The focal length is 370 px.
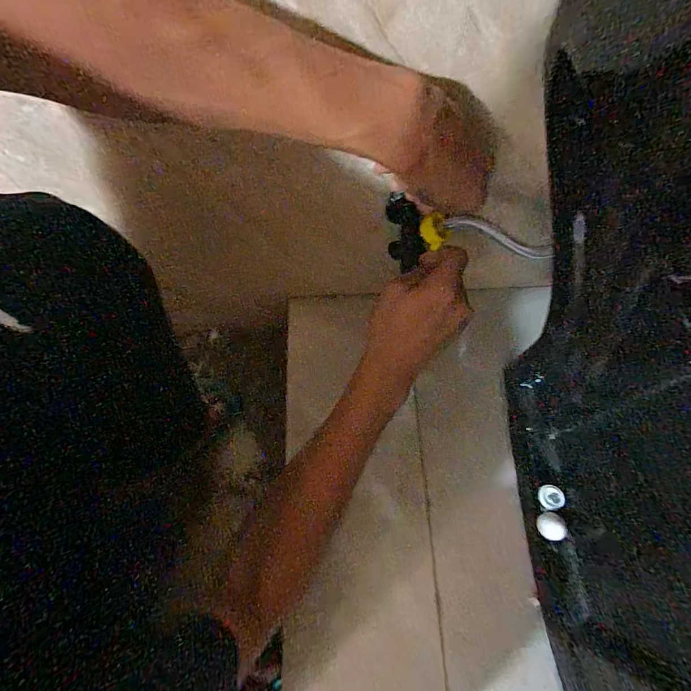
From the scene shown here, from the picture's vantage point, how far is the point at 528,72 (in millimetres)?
268

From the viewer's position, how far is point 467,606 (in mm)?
414

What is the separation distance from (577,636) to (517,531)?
10.7 cm

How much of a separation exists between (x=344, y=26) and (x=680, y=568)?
0.54 m

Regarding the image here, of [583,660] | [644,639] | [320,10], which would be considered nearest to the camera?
[320,10]

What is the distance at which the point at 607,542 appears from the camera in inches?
15.36

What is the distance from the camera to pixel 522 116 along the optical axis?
0.969 ft

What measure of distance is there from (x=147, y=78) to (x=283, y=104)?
0.07 meters

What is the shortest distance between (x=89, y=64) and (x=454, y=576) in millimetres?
534

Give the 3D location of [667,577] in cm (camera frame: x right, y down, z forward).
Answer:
(30.8, 22.2, 35.5)

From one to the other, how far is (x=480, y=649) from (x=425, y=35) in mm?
547

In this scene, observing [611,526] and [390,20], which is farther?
[611,526]

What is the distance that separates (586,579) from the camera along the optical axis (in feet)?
1.28

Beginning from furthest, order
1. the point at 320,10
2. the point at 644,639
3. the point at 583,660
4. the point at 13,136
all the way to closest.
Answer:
the point at 583,660 → the point at 644,639 → the point at 13,136 → the point at 320,10

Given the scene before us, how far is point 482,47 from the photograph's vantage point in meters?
0.25

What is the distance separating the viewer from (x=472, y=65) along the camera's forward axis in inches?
10.36

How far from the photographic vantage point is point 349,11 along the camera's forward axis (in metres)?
0.23

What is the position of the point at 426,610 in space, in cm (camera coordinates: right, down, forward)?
(9.0, 29.8, 41.7)

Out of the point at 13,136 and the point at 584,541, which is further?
the point at 584,541

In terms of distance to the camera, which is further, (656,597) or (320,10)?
(656,597)

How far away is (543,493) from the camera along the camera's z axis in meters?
0.41

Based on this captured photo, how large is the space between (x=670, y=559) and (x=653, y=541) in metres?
0.02

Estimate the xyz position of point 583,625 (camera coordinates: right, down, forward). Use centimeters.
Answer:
(24.7, 29.1, 38.6)
